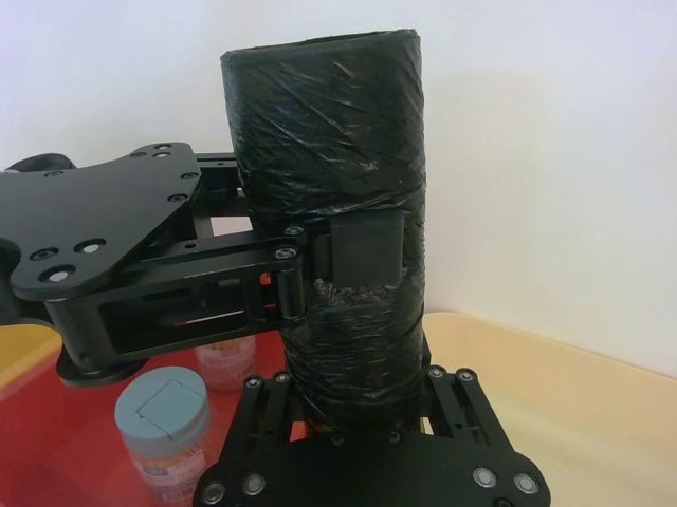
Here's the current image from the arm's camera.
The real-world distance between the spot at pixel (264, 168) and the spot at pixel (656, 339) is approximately 30cm.
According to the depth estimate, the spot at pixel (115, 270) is 8cm from the camera.
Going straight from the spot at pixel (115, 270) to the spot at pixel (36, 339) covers 38cm.
